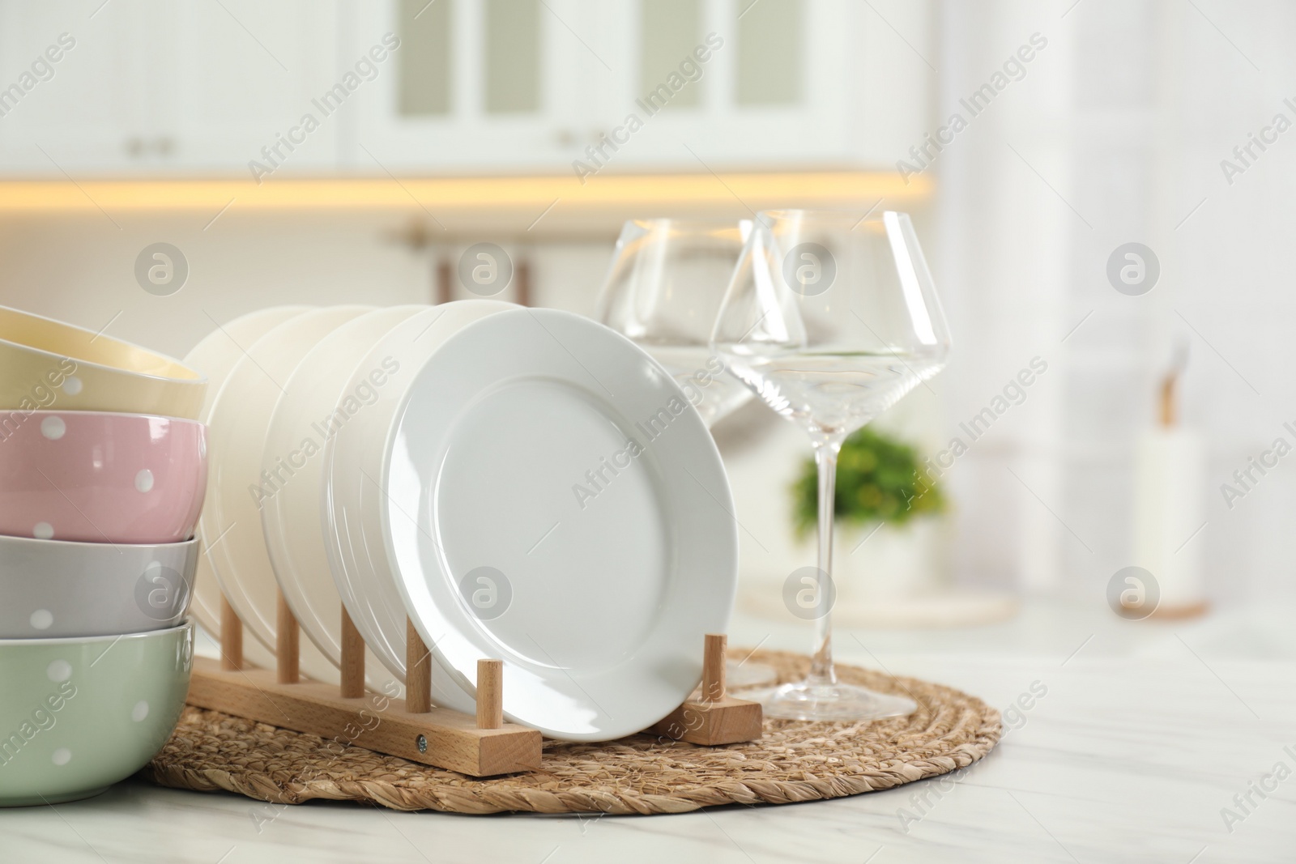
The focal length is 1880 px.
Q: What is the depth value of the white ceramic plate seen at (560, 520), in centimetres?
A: 83.6 cm or so.
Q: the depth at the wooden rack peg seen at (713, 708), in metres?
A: 0.820 m.
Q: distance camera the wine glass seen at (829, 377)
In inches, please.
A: Roughly 34.2 in from the viewpoint.
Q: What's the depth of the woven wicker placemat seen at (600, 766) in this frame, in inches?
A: I'd say 30.6 in.
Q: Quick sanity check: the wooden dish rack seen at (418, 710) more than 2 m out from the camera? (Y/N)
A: N
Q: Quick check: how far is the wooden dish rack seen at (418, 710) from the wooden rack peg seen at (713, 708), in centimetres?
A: Straight line: 12.8 cm.
